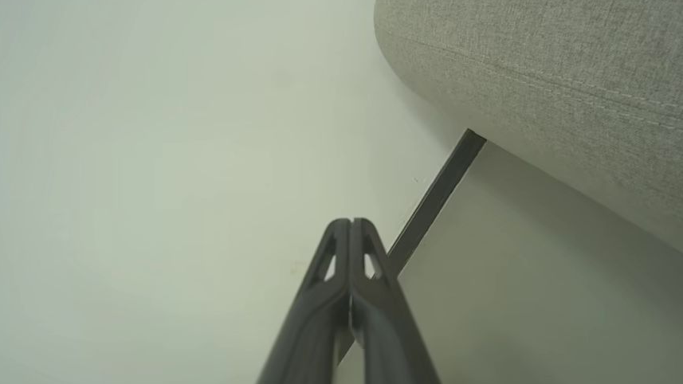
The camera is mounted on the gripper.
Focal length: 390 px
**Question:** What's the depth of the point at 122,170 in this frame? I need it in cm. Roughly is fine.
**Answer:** 56 cm

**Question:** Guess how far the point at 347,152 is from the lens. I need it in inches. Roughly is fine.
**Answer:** 25 in

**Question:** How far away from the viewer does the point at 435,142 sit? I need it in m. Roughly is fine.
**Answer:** 0.66 m

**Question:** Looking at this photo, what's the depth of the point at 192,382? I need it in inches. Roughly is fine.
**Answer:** 30 in

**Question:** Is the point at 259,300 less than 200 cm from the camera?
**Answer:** yes

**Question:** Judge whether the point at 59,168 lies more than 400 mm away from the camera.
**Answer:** yes

